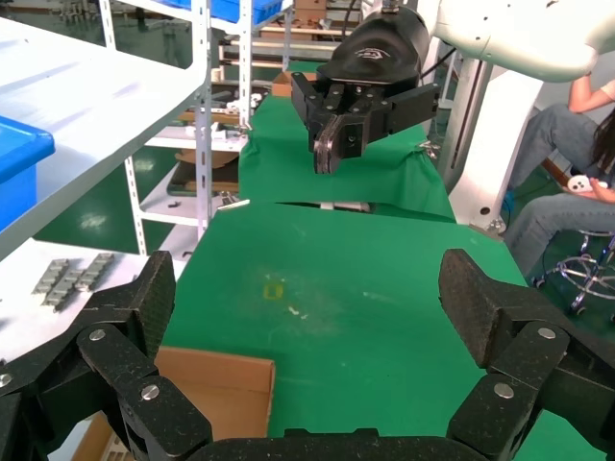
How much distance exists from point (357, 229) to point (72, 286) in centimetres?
59.0

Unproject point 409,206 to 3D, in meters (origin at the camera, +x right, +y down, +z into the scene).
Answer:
(0.324, -0.078, 1.363)

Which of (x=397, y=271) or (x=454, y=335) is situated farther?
(x=397, y=271)

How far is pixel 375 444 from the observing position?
0.073m

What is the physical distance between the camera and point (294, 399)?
52.4 centimetres

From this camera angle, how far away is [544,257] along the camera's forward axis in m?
2.283

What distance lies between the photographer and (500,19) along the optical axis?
527 millimetres

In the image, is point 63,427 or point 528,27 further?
point 528,27

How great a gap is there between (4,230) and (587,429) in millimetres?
354

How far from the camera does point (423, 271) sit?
2.510 feet

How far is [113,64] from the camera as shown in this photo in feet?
2.251

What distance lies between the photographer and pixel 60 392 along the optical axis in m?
0.092

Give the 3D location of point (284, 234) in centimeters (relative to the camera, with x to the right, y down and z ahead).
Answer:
(-4.6, 0.9, 82.4)

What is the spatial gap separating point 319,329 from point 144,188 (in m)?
2.132

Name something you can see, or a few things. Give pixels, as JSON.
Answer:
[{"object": "seated person", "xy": [608, 143]}]

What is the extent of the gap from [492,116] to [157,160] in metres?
2.056

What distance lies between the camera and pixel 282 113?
4.875 ft

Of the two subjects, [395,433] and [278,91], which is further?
[278,91]
